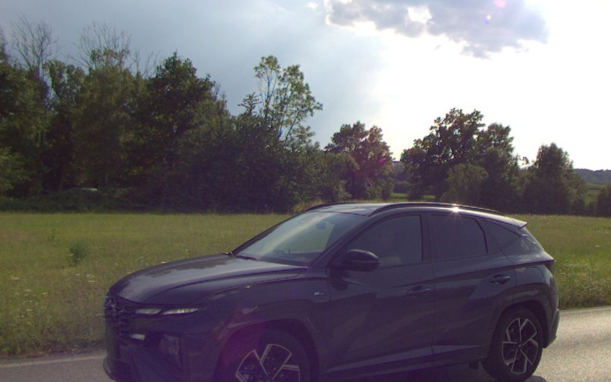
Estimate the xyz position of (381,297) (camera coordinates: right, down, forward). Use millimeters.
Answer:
(605, 809, 4559)

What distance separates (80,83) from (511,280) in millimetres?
62143

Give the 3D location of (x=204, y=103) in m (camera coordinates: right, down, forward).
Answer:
(-9.04, -7.55, 53.73)

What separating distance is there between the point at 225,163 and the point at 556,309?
4349cm

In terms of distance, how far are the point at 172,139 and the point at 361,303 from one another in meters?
48.9

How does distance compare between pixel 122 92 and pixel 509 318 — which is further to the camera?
pixel 122 92

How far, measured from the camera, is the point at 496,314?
5.21 m

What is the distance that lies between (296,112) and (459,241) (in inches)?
1963

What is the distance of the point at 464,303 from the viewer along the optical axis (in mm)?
5097

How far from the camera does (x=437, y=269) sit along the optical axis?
16.3 ft

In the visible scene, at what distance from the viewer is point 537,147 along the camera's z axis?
76.2 meters

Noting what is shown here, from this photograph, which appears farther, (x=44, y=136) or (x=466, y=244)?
(x=44, y=136)

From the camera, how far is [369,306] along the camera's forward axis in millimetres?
4539

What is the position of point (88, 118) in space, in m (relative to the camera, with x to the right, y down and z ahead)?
(-17.60, -5.61, 48.81)

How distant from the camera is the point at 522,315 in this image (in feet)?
18.0

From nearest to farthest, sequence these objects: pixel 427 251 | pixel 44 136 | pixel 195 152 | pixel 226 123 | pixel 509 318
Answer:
1. pixel 427 251
2. pixel 509 318
3. pixel 195 152
4. pixel 226 123
5. pixel 44 136

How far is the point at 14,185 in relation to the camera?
54.1 meters

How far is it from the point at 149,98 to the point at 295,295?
51.9 metres

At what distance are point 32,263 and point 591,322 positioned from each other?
34.6ft

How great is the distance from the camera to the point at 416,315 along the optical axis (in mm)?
4770

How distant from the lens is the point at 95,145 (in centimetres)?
4921

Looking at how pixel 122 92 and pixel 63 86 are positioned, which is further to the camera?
pixel 63 86

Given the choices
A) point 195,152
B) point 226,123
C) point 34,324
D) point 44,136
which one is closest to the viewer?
point 34,324
